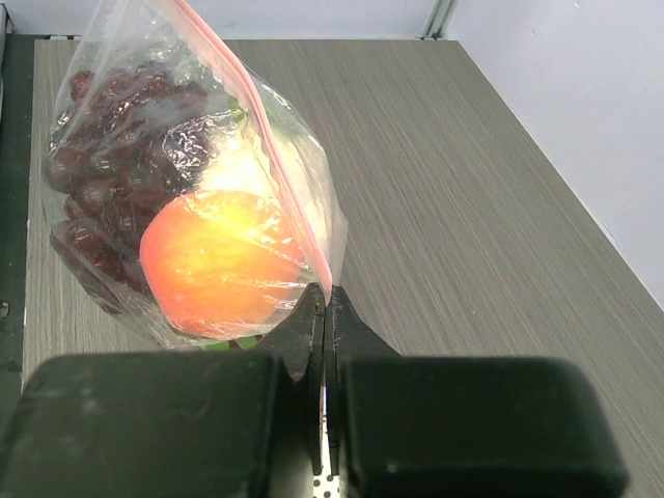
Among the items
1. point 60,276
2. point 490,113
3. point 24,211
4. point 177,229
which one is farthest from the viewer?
point 490,113

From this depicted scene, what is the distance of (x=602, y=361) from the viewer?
45.7 cm

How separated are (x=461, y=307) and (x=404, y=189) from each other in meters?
0.17

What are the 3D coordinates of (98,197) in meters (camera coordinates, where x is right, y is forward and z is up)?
(-0.112, 0.192, 0.024)

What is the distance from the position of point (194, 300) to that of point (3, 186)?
15.84 inches

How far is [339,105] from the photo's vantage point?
60.7 cm

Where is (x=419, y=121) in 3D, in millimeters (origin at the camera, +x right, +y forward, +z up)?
(132, 623, 194)

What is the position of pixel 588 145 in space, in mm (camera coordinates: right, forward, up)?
(367, 579, 148)

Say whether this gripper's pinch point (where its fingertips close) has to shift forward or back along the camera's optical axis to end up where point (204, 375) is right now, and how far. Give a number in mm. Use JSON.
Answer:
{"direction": "back", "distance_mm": 115}

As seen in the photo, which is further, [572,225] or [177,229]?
[572,225]

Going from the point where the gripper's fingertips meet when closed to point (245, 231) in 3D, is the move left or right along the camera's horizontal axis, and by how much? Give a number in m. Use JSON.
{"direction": "left", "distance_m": 0.035}

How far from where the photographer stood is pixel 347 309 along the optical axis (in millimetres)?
117

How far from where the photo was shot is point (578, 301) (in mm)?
498

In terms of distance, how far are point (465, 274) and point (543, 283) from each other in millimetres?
105

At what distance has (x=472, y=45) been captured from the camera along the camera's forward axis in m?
0.76

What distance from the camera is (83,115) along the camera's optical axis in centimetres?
20.7

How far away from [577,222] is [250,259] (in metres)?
0.55

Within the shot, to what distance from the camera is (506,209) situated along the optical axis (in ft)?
1.83

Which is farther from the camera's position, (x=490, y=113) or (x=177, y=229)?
(x=490, y=113)

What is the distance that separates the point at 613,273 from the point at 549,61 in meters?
0.33

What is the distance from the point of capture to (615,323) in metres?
0.49

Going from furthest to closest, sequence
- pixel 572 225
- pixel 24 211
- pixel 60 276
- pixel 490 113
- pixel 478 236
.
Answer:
pixel 490 113 → pixel 572 225 → pixel 478 236 → pixel 24 211 → pixel 60 276

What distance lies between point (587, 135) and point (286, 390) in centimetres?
67.4

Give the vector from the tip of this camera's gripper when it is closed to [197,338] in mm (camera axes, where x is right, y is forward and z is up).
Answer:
(-58, 31, -22)

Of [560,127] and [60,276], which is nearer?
[60,276]

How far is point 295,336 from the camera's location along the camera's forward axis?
9.5 cm

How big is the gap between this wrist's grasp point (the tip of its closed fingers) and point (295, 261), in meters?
0.03
